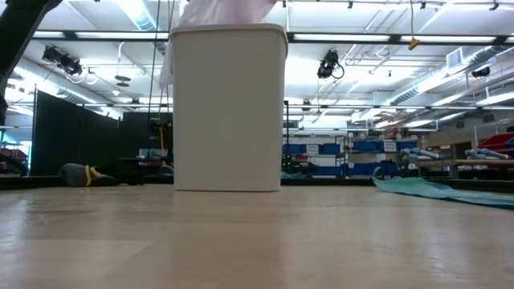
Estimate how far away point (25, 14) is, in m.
0.42
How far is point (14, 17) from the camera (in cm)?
41.4
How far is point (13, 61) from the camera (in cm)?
41.4
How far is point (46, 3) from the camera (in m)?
0.44
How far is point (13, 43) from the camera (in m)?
0.41
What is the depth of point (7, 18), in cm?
40.9
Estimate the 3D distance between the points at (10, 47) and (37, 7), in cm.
8.3
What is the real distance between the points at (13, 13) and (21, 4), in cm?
2.0
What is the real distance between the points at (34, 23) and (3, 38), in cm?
5.1
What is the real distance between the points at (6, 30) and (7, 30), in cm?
0.2
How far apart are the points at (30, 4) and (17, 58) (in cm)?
9.1
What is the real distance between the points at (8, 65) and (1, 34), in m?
0.05
